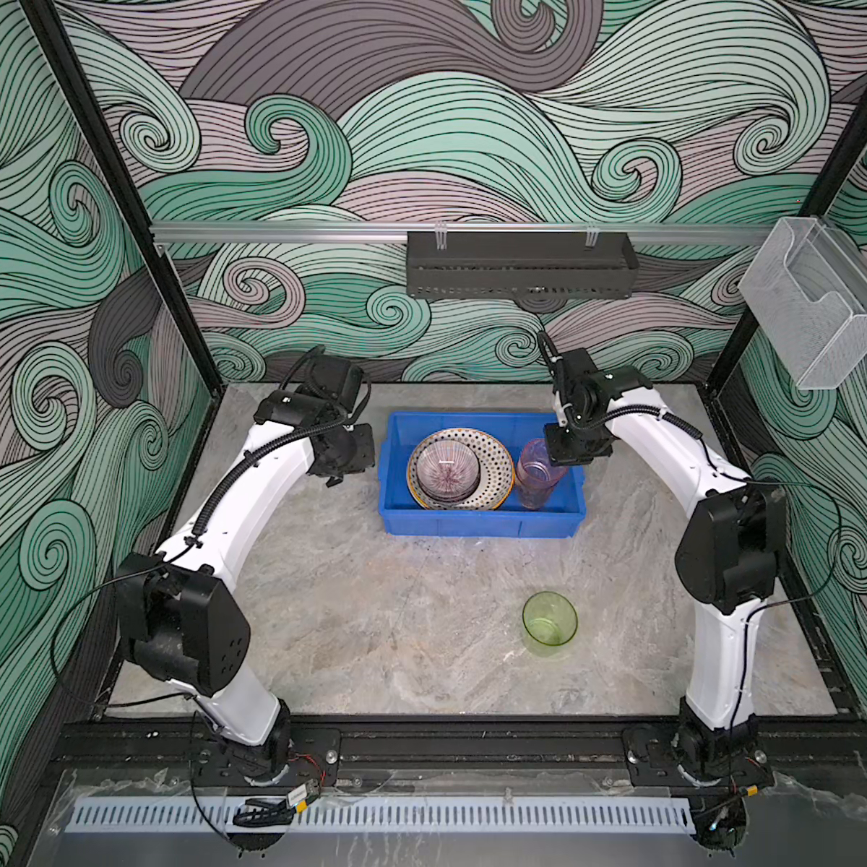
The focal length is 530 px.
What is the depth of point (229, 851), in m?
0.69
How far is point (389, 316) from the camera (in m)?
1.14
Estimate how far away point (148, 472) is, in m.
1.01
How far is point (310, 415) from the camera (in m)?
0.57
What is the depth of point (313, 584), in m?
0.92
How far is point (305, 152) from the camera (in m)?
0.88
